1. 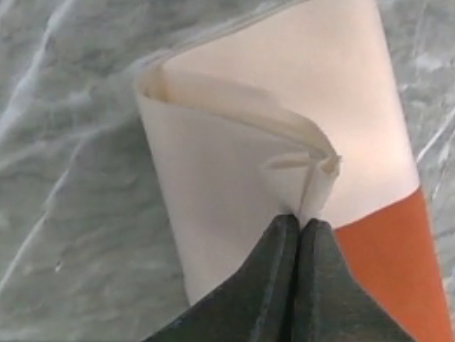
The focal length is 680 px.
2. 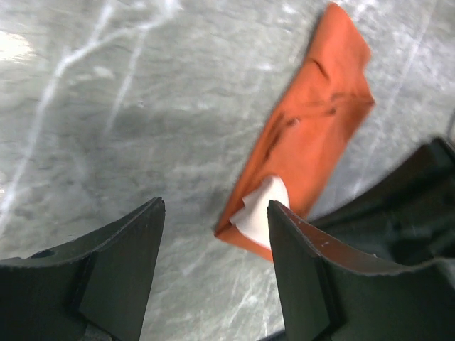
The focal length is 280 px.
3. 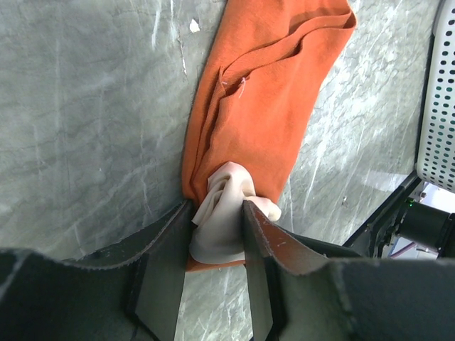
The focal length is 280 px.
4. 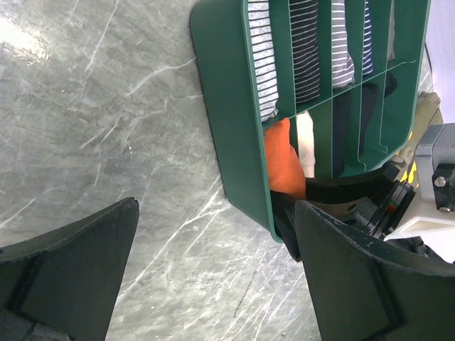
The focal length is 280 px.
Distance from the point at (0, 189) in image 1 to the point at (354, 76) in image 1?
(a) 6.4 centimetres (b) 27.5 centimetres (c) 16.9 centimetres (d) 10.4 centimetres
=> (d)
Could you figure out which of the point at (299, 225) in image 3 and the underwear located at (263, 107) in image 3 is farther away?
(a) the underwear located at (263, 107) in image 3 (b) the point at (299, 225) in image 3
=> (b)
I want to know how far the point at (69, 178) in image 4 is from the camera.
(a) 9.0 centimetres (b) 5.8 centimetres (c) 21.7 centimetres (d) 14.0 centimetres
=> (c)
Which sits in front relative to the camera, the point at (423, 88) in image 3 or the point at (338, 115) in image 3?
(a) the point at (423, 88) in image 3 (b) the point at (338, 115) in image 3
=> (b)
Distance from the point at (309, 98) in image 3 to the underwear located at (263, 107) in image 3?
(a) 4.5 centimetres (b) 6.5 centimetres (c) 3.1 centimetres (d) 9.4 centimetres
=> (a)
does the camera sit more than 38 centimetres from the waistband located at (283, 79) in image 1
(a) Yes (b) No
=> (b)
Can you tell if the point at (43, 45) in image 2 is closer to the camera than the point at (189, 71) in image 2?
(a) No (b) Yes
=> (b)
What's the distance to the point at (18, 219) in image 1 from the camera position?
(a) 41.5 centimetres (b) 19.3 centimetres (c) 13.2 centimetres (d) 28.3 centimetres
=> (b)
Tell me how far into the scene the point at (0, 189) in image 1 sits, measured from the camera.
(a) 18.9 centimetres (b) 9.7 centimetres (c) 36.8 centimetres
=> (a)
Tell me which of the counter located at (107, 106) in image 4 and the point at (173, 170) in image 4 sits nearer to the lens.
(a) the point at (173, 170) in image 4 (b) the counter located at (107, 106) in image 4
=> (b)
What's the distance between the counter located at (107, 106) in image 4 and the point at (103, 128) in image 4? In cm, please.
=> 1.7 centimetres
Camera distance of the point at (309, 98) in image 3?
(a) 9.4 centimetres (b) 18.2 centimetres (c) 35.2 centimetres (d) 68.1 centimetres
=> (b)
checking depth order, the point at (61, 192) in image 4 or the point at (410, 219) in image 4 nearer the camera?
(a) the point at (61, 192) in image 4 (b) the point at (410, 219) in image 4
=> (b)
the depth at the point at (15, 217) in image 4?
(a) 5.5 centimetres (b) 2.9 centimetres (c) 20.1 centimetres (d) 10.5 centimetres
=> (c)
